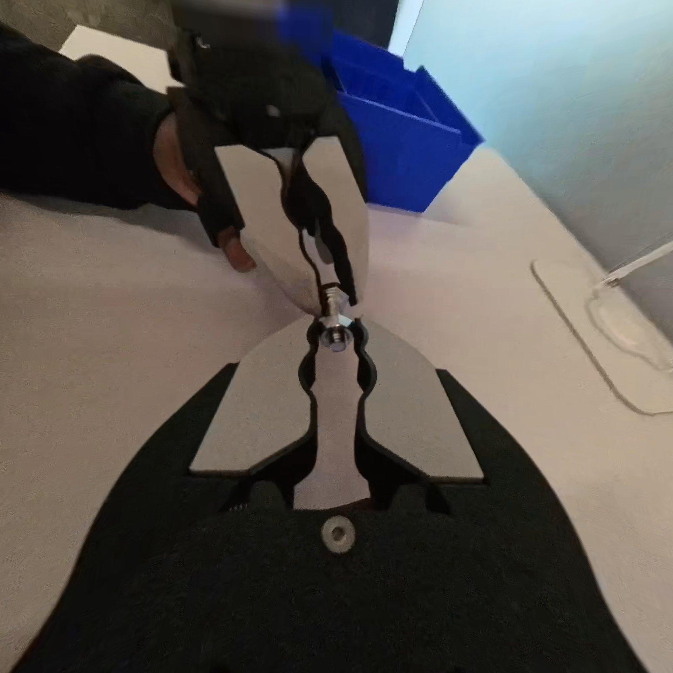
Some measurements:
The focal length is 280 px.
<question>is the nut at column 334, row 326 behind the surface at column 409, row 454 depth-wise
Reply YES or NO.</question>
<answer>YES</answer>
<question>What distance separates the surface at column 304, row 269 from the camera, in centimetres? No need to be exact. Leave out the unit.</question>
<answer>14</answer>
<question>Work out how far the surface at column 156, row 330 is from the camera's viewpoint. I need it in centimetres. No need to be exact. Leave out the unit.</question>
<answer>19</answer>
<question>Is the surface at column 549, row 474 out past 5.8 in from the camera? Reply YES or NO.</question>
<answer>YES</answer>
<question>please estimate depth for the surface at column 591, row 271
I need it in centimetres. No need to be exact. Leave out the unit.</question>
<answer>45</answer>
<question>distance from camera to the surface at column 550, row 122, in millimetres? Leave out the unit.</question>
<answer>558</answer>
